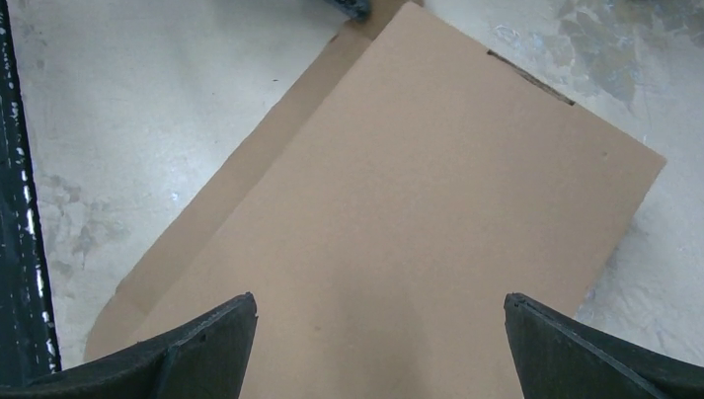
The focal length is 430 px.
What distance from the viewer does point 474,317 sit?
0.697 ft

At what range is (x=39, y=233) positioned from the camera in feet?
1.044

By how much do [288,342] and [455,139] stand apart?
0.142m

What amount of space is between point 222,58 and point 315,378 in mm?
254

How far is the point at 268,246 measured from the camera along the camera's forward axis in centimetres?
23.5

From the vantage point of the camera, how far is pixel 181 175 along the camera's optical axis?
1.056 feet

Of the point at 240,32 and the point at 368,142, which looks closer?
the point at 368,142

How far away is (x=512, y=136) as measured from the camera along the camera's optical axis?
0.239 metres

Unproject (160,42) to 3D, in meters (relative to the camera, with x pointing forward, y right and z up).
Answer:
(0.357, -0.152, 0.124)

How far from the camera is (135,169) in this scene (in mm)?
327

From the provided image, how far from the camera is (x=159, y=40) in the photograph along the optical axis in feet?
1.173

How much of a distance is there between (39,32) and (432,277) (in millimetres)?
374

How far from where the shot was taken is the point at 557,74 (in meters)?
0.316

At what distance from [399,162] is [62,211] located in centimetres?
25.0

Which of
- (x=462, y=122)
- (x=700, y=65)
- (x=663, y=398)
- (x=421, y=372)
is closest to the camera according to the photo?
(x=663, y=398)

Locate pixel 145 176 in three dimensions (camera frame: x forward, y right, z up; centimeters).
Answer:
(32.4, -14.9, 1.7)

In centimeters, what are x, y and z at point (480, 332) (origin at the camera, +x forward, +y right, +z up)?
(21.0, 6.5, -6.7)

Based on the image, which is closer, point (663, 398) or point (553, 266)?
point (663, 398)

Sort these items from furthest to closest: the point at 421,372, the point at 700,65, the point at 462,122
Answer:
1. the point at 700,65
2. the point at 462,122
3. the point at 421,372

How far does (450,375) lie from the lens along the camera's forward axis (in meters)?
0.206

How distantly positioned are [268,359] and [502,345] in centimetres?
11.9

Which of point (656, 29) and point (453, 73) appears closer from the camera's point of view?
point (453, 73)

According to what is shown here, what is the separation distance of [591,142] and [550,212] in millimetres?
49
